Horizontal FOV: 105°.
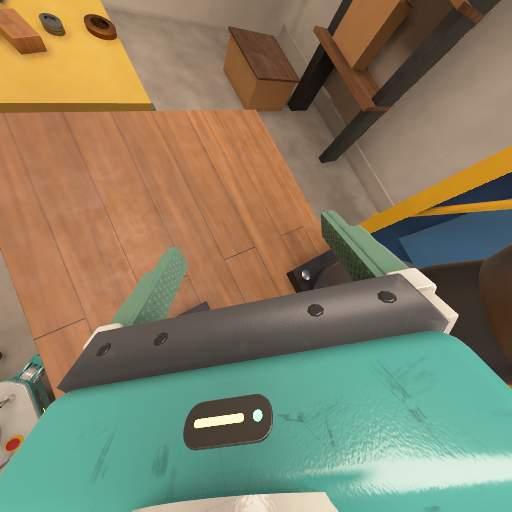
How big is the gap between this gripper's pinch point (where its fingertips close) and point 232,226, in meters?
0.52

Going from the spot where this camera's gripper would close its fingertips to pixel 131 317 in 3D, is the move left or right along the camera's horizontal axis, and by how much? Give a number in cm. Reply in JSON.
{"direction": "left", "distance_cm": 5.7}

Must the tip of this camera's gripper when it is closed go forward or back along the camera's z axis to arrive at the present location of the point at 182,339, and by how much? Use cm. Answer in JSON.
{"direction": "back", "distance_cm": 9.1}

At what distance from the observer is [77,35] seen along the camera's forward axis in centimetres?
84.7

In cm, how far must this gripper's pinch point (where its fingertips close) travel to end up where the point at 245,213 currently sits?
56.1

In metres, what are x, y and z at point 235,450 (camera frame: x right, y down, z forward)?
(-0.004, 0.037, 0.036)

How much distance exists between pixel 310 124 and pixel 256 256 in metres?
2.47

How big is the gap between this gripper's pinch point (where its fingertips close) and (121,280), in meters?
0.48

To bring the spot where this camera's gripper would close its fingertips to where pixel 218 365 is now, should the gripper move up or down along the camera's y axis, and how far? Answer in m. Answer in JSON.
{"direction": "down", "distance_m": 0.042}

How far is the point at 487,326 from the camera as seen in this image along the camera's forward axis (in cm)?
30.7

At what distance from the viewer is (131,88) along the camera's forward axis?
87.2 centimetres

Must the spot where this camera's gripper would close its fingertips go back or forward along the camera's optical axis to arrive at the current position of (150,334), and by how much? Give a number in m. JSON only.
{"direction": "back", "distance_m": 0.086}

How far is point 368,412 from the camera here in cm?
3.6

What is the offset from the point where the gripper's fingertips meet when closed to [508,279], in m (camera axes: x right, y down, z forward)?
(0.379, 0.047, 0.135)

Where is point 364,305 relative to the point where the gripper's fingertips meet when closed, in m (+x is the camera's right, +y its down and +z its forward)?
(0.036, 0.026, -0.096)

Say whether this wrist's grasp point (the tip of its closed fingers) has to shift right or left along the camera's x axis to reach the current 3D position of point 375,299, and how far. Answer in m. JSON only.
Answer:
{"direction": "right", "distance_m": 0.040}

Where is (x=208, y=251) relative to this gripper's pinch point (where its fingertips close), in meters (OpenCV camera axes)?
(-0.142, -0.002, 0.449)

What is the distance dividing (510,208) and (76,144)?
170.3 cm

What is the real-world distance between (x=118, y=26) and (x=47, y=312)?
262.6 cm

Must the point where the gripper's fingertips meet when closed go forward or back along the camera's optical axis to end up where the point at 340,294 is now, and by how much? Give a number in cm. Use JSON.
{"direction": "back", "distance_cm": 9.1}
